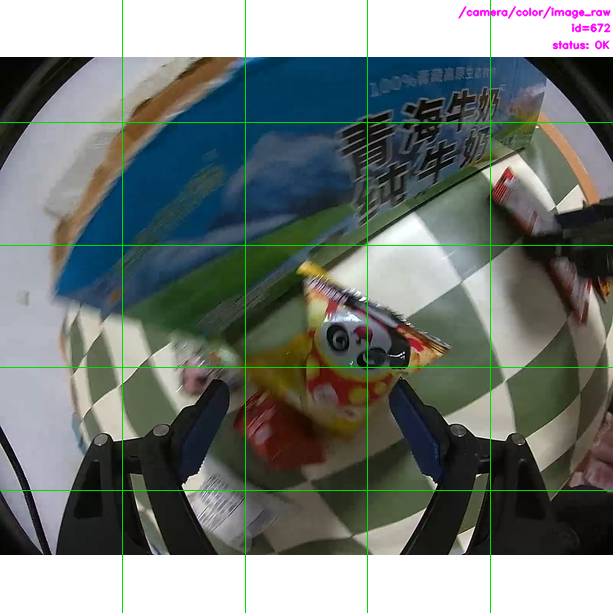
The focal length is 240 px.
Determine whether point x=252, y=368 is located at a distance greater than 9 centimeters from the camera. yep
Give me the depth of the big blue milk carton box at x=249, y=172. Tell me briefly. About 5.8 centimeters from the camera.
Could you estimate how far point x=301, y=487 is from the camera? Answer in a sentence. It's 13.8 centimeters away.
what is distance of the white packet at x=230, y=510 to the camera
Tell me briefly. About 14.4 centimeters.
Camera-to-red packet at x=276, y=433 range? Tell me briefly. Roughly 13.0 centimeters from the viewpoint.
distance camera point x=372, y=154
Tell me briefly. 7.1 centimeters.
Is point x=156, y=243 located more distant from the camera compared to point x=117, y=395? nope
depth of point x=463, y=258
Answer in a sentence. It's about 11.6 centimeters away.
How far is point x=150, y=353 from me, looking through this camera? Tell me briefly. About 17.2 centimeters from the camera.
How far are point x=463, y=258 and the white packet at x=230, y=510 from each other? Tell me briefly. Close to 25.7 centimeters.
